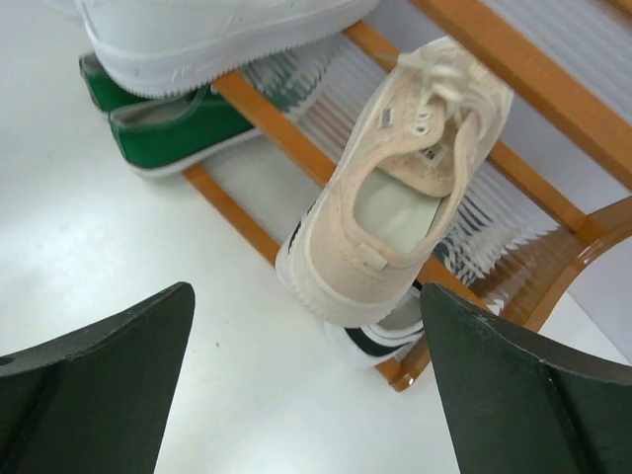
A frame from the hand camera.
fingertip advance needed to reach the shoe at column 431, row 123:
114 mm
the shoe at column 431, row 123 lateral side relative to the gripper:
Right
